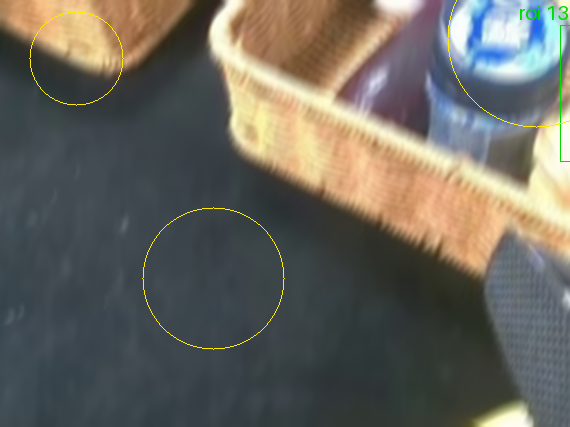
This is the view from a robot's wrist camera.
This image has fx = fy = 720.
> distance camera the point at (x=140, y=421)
32 centimeters
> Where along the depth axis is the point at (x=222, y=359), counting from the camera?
33 centimeters
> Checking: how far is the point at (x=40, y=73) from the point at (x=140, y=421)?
23 centimeters
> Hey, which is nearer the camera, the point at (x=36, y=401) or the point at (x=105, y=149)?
the point at (x=36, y=401)
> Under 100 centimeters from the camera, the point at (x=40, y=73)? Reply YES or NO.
YES
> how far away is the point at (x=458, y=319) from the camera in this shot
33 centimeters
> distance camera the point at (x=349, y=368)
32 centimeters
